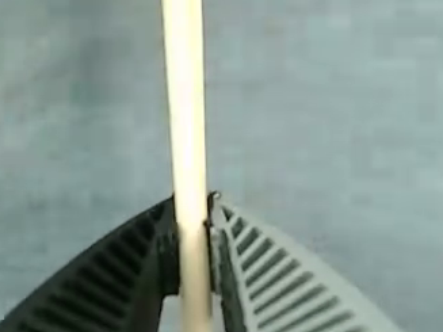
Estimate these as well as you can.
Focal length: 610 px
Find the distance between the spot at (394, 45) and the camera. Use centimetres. around 15.8 cm
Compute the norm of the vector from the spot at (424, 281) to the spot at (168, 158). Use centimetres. around 7.6 cm
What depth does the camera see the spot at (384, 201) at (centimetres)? around 16.4 cm
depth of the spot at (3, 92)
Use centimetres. around 16.6 cm
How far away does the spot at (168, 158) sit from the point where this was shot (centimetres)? around 16.6 cm
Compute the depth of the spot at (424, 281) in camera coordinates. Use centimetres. around 16.5 cm
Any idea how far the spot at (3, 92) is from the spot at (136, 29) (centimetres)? around 4.1 cm
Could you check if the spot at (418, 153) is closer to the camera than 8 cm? no
